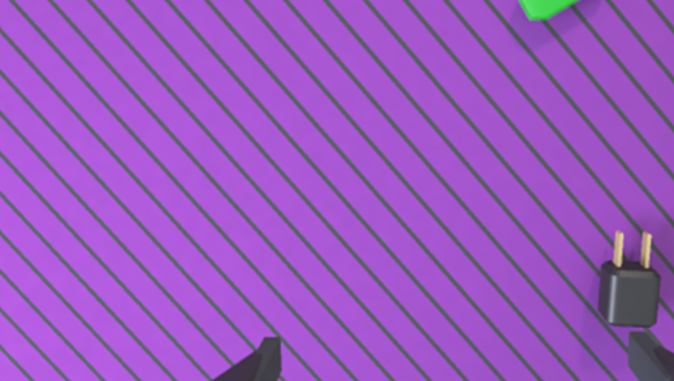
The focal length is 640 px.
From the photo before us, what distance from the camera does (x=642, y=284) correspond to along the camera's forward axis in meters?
0.281

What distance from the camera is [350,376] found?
33.0 cm

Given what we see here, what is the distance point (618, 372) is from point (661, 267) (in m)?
0.057

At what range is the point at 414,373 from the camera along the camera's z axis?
1.067 ft

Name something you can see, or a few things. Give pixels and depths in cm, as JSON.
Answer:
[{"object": "charger", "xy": [629, 289], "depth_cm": 28.3}]

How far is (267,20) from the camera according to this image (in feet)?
0.995

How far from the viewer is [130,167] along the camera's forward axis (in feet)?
1.066

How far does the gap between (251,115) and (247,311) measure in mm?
98

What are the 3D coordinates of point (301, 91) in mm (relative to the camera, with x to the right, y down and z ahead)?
(-17, -47, 307)

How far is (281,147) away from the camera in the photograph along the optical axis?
31.3 cm

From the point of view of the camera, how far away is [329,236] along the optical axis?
0.318m

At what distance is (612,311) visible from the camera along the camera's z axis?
0.286 meters

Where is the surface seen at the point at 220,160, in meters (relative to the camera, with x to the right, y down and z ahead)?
(-0.056, -0.015, 0.319)
